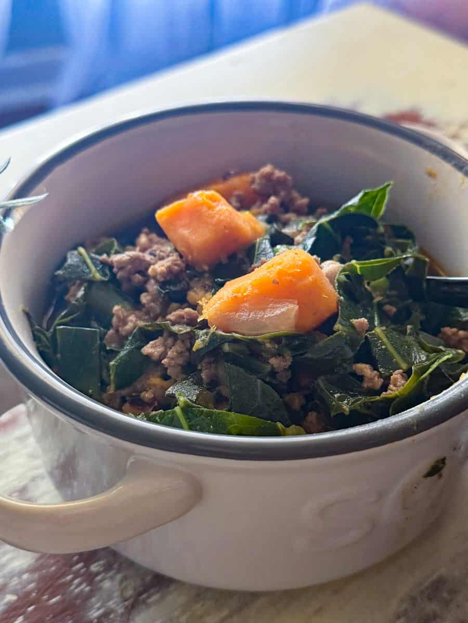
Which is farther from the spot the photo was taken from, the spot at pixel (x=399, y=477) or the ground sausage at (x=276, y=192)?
The ground sausage at (x=276, y=192) is further away.
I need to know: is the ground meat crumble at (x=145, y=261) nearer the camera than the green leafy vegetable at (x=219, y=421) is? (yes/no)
no
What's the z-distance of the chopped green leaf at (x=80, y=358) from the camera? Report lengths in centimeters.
About 26 centimeters from the camera.
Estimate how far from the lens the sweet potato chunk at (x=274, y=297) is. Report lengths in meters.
Its depth is about 0.24 meters.
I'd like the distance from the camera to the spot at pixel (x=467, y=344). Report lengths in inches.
Estimated at 10 inches.
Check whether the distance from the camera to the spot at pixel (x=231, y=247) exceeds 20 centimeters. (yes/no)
yes
